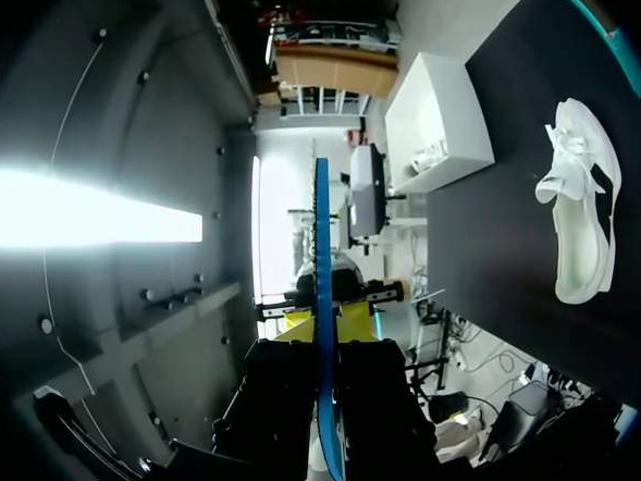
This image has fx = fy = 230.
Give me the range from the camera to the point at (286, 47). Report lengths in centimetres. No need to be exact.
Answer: approximately 242 centimetres
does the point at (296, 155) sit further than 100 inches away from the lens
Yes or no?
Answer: yes
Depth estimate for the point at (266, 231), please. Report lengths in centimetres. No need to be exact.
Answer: approximately 498 centimetres
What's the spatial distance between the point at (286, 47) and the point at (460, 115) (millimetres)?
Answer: approximately 3319 millimetres
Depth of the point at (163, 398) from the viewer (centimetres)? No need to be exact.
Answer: approximately 216 centimetres
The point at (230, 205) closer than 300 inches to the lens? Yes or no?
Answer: yes
